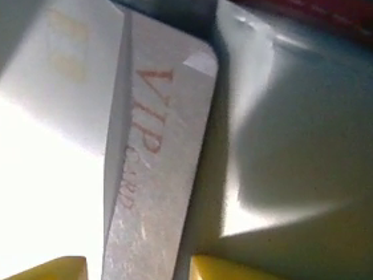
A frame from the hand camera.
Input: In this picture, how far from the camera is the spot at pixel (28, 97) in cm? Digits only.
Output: 9.7
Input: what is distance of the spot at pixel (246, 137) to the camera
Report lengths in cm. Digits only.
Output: 7.4
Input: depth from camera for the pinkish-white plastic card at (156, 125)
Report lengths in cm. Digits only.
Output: 8.2
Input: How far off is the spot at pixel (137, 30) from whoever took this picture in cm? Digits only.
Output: 7.5
